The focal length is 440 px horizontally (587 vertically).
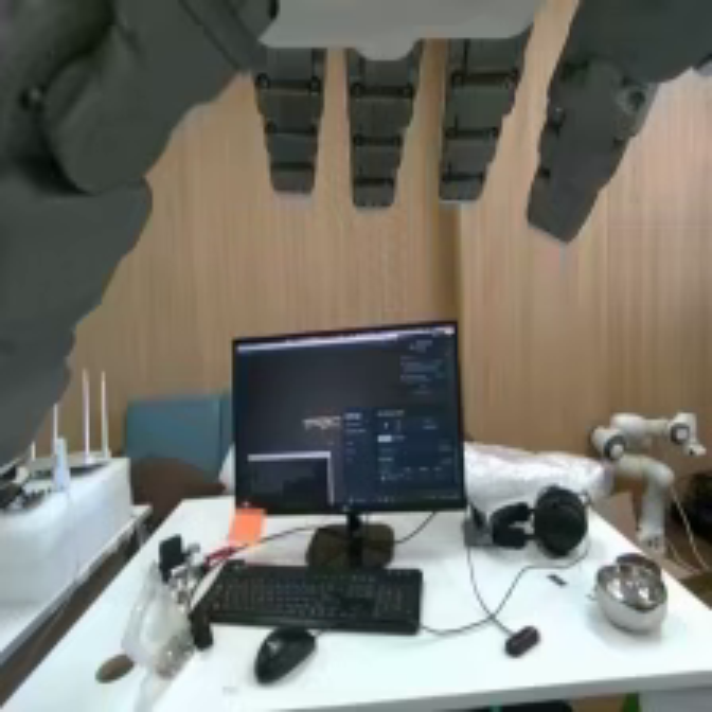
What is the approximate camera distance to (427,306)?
2766 millimetres

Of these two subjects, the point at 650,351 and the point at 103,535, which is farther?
the point at 650,351

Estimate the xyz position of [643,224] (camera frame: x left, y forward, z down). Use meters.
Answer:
(-1.747, 2.666, -0.605)

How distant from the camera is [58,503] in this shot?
3.294 feet

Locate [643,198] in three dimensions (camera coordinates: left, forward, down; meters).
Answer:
(-1.745, 2.662, -0.723)

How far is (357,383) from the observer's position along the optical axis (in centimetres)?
102.7

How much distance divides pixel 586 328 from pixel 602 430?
1.497 feet

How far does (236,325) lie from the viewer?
8.968 ft

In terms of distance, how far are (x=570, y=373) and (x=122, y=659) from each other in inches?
98.08

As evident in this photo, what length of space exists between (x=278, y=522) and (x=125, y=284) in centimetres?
207.5

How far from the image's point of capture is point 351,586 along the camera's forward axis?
886 mm

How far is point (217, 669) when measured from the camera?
0.726 meters

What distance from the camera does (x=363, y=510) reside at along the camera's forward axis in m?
1.009

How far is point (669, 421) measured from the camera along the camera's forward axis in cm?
256.7

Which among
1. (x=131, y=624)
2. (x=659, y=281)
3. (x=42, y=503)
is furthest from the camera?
(x=659, y=281)

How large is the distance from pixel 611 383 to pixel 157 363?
284.4 cm

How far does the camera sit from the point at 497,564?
95.5cm

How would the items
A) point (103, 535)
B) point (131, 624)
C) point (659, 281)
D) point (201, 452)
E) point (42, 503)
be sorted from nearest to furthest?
point (131, 624) → point (42, 503) → point (103, 535) → point (201, 452) → point (659, 281)

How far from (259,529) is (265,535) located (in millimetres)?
161

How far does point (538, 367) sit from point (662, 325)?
0.870 metres

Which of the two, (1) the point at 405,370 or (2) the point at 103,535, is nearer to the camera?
(1) the point at 405,370

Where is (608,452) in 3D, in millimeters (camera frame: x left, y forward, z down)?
(-1401, 2443, 421)

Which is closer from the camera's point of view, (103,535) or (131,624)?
(131,624)
